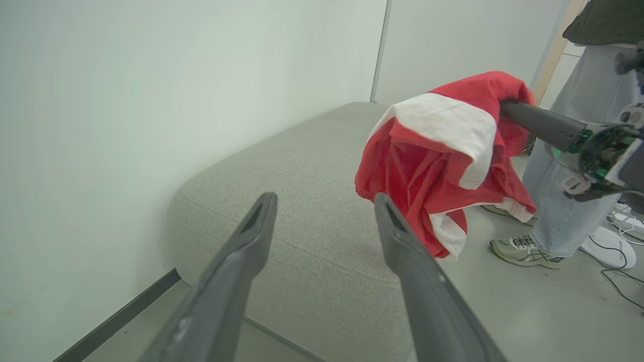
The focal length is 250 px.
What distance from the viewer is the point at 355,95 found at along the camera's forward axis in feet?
4.645

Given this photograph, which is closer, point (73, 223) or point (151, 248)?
point (73, 223)

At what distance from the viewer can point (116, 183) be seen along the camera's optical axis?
1.492 feet

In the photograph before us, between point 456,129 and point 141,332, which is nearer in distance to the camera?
point 456,129

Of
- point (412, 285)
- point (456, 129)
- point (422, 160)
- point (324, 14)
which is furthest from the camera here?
point (324, 14)

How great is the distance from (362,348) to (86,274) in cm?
54.4

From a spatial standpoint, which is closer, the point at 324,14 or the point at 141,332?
the point at 141,332

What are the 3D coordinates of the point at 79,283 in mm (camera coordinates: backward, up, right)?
(-446, -178, -474)

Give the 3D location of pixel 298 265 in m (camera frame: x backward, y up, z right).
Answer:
(-0.400, -0.121, -0.040)

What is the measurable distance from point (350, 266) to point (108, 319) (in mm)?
572

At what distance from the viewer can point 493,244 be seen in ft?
3.039

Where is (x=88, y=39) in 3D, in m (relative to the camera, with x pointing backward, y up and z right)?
(-0.343, 0.232, -0.356)

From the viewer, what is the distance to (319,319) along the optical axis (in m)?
0.411

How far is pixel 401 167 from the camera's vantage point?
10.17 inches

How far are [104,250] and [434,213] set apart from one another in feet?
1.995

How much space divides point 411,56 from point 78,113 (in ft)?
5.038

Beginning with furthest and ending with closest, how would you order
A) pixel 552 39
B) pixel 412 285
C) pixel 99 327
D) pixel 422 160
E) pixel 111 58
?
pixel 552 39, pixel 99 327, pixel 111 58, pixel 422 160, pixel 412 285

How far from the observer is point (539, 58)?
1.197m

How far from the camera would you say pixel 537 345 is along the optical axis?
0.623m

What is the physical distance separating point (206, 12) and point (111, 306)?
67.5 centimetres

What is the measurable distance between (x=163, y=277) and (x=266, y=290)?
38.2cm

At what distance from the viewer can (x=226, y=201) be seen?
0.464 meters

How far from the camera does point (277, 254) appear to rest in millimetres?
410
